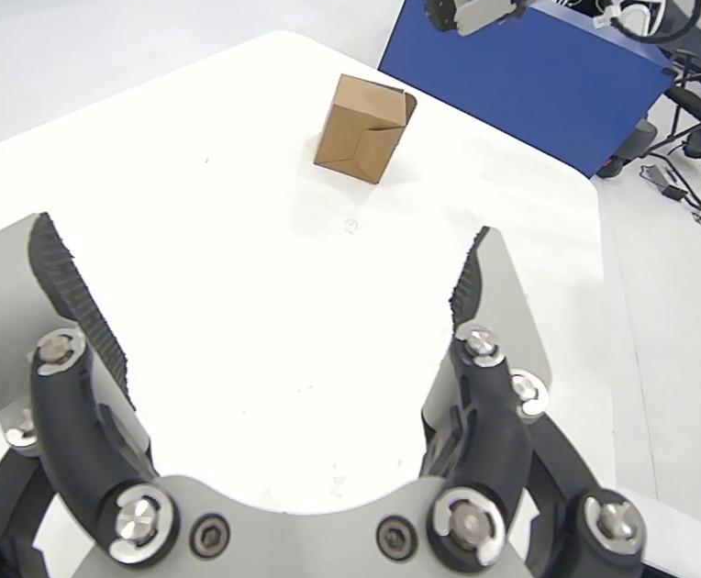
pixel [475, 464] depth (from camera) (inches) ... 3.0
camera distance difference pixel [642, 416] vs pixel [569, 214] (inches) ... 32.1
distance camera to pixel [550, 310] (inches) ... 18.7
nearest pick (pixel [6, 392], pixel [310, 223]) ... pixel [6, 392]
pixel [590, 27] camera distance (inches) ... 38.2
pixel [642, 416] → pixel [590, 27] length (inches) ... 44.4
